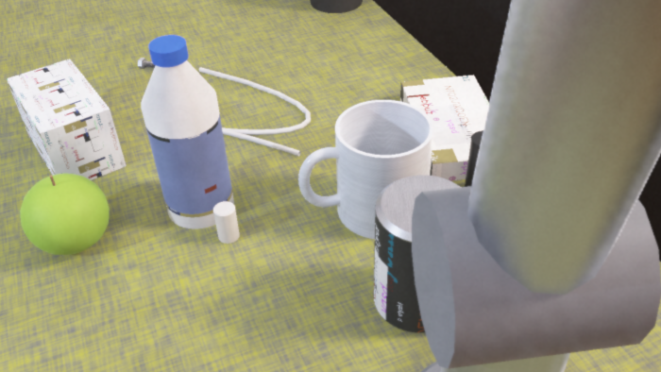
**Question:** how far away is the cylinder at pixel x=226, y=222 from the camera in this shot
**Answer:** It's about 0.606 m away.

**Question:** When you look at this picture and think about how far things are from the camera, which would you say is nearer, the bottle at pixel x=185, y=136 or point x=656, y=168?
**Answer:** The bottle at pixel x=185, y=136 is the nearer one.

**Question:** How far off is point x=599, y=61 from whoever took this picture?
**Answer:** 0.208 m.

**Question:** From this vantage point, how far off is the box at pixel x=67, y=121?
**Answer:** Depth: 0.651 m.

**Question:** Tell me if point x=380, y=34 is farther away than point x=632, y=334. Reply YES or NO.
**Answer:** YES.

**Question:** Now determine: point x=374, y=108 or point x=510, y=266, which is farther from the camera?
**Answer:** Point x=374, y=108, it's more distant.

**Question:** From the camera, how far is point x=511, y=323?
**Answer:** 0.303 m.

